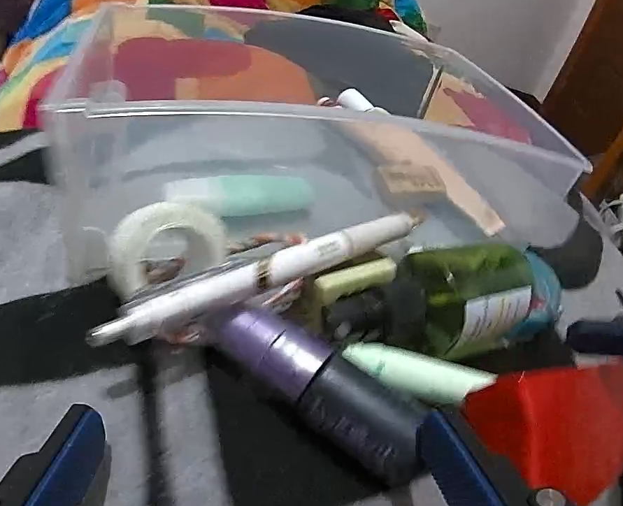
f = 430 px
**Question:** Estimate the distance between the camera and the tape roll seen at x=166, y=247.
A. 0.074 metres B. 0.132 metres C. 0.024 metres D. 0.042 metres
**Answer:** B

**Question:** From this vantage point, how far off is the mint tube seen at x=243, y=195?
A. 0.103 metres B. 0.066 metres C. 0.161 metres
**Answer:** C

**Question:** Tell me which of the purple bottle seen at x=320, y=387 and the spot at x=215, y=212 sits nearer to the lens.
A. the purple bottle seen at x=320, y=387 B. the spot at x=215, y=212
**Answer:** A

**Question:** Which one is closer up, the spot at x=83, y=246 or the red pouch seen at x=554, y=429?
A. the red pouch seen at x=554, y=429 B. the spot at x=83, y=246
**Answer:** A

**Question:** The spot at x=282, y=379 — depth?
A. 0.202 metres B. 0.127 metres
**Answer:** B

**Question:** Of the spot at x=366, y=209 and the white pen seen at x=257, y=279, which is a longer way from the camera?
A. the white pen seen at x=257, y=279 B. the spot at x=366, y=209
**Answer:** B

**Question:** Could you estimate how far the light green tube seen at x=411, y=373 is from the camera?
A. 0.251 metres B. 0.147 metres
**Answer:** B

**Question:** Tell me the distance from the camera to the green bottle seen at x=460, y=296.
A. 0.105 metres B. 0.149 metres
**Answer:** B

